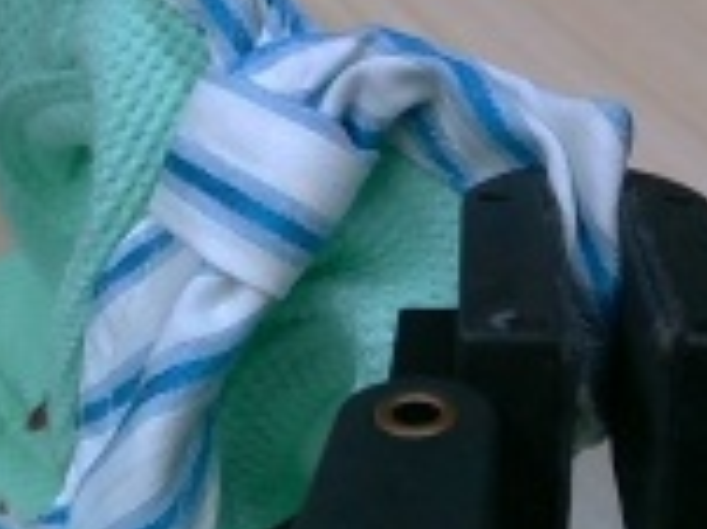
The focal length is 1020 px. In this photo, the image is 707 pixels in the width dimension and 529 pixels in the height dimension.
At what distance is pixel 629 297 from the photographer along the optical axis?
85 millimetres

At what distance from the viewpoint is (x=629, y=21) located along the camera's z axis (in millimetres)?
299

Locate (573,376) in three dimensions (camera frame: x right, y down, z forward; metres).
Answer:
(0.016, 0.008, 0.075)

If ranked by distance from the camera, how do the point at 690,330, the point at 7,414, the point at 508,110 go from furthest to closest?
the point at 7,414
the point at 508,110
the point at 690,330

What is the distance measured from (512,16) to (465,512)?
261 millimetres

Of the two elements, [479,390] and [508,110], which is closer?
[479,390]

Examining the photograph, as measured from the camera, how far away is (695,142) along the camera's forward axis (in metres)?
0.269

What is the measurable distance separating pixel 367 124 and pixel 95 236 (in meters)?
0.032

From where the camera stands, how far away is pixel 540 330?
7.3 cm

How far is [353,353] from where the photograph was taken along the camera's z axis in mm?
119

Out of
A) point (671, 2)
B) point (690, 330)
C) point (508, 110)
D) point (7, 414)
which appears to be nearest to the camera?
point (690, 330)

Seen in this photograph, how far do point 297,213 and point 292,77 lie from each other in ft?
0.041

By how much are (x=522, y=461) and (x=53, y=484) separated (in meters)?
0.166

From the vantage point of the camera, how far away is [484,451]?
65 mm

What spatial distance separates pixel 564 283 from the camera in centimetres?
8.0

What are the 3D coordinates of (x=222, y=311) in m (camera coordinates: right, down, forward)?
(-0.012, 0.004, 0.096)

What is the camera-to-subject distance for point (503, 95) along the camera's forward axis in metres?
0.095

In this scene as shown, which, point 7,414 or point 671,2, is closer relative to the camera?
point 7,414

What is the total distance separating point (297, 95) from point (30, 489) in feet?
0.503

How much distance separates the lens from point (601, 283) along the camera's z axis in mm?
92

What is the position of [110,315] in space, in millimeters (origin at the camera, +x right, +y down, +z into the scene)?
(-22, 5, 100)

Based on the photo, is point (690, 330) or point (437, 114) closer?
point (690, 330)

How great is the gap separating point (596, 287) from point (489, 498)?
35mm
